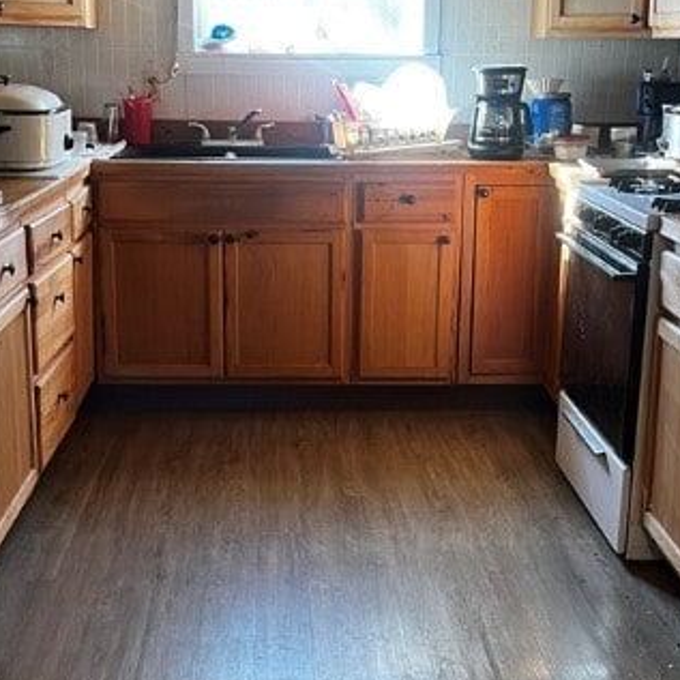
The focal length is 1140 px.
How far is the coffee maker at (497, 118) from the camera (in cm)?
410.2
